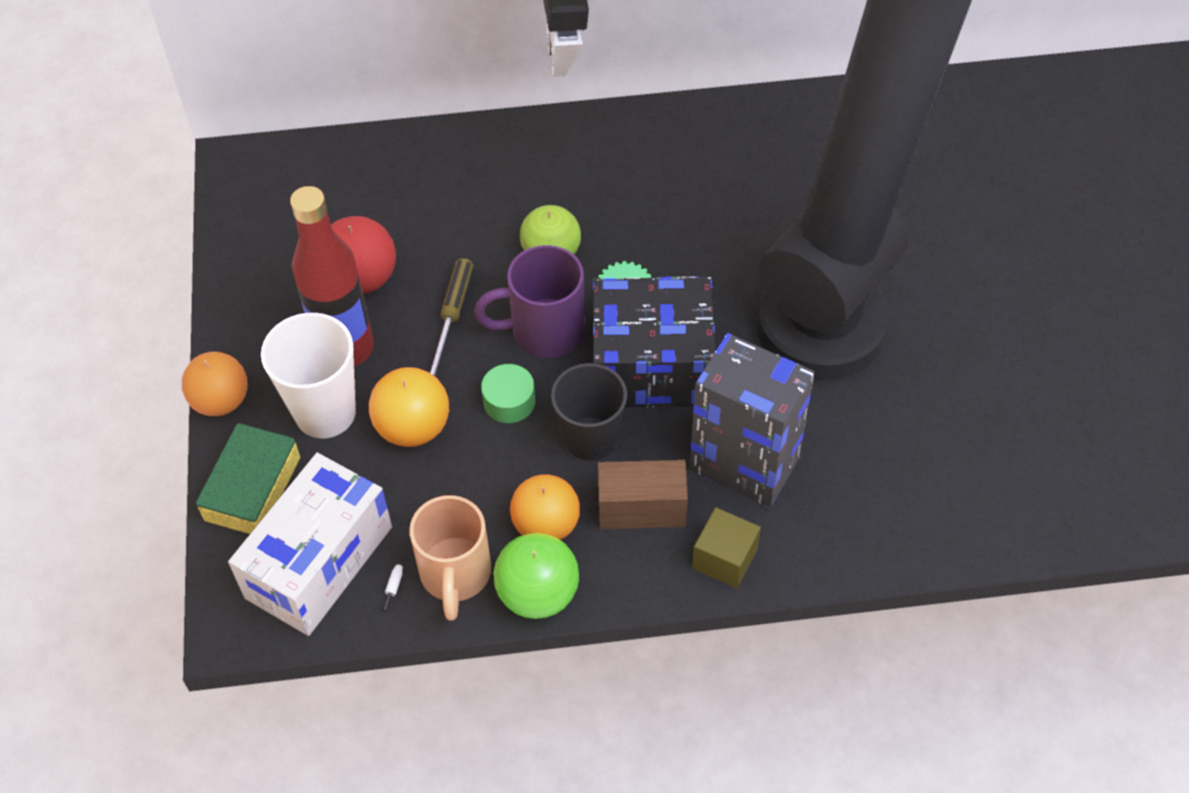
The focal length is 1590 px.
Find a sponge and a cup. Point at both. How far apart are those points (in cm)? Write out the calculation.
Sponge: at (248, 478), depth ≈ 151.0 cm
Cup: at (310, 362), depth ≈ 157.0 cm
Offset across the image ≈ 12.2 cm
Depth offset = 157.0 − 151.0 = 6.0 cm
Total distance = √(offset across the image² + depth offset²) = √(12.2² + 6.0²) = 13.6 cm
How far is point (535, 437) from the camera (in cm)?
157.1
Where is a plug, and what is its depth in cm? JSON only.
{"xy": [393, 585], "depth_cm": 147.4}
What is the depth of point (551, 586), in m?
1.414
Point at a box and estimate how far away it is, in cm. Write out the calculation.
Pixel: (311, 543)
Edge pixels: (261, 607), (361, 477)
Size in the image = √((361 − 261)² + (607 − 477)²) = 164 px
Real size ≈ 14.8 cm
Depth = focal length × real size / size in the image = 1590 × 14.8 / 164 = 143.5 cm
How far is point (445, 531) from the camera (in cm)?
149.3
